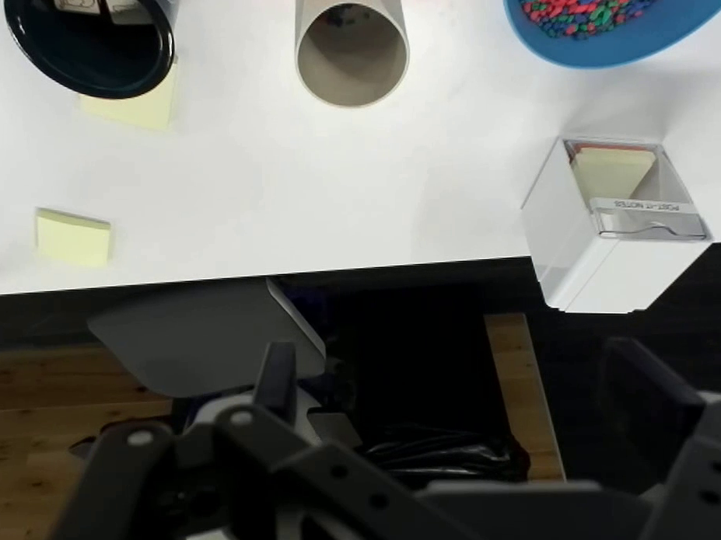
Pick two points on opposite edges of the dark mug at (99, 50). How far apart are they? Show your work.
Physical span ≈ 10.4 cm
Edges: (22, 50), (174, 50)
Span in the image = 174 - 22 = 152 px
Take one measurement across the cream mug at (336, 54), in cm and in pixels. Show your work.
Physical span ≈ 8.4 cm
Edges: (296, 54), (408, 54)
Span in the image = 408 - 296 = 112 px
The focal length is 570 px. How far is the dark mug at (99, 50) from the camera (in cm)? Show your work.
Depth = focal length × physical span / span in the image = 570 × 10.4 / 152 = 39.0 cm
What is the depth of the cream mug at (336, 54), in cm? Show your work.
Depth = focal length × physical span / span in the image = 570 × 8.4 / 112 = 42.8 cm
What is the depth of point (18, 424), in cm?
238.8
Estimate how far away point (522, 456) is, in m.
1.68
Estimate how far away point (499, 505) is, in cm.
9.3
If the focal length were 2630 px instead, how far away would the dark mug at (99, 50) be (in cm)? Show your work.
Depth = focal length × physical span / span in the image = 2630 × 10.4 / 152 = 179.9 cm
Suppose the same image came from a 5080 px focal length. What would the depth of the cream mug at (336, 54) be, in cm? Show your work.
Depth = focal length × physical span / span in the image = 5080 × 8.4 / 112 = 381.0 cm
